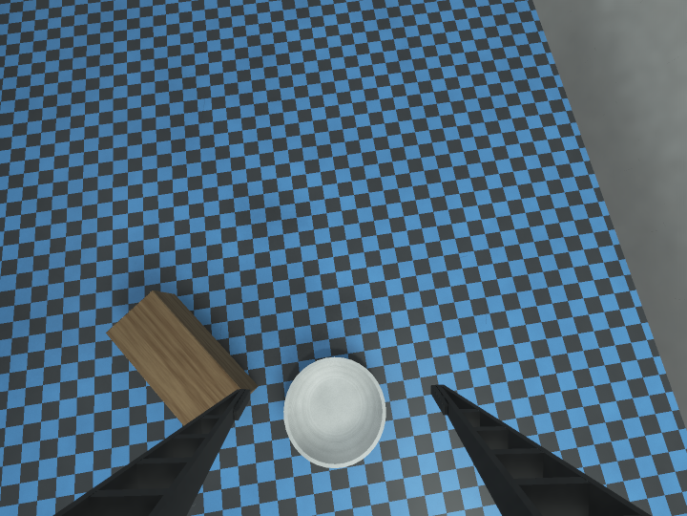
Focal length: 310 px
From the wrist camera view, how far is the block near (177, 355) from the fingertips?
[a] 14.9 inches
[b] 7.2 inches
b
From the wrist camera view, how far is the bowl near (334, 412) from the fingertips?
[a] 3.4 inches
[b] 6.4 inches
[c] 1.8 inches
b
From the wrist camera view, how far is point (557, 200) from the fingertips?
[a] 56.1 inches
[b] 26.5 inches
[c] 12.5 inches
c
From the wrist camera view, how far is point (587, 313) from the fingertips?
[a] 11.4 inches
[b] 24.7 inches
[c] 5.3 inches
a
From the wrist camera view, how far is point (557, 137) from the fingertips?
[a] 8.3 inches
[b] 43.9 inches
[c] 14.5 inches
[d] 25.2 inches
c
